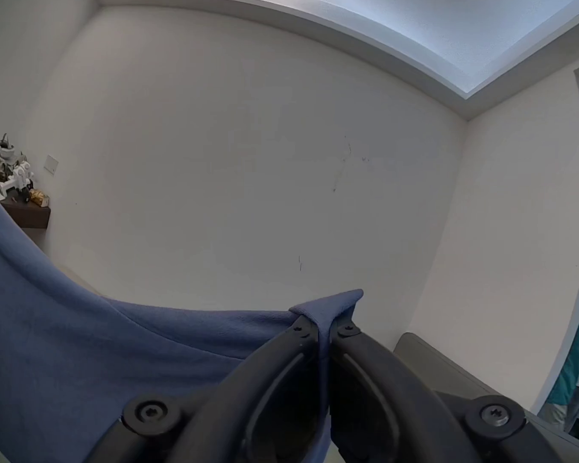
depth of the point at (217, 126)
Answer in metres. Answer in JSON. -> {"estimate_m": 1.14}
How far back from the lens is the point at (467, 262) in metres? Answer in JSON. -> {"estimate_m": 0.89}
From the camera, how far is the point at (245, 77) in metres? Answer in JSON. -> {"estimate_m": 1.14}
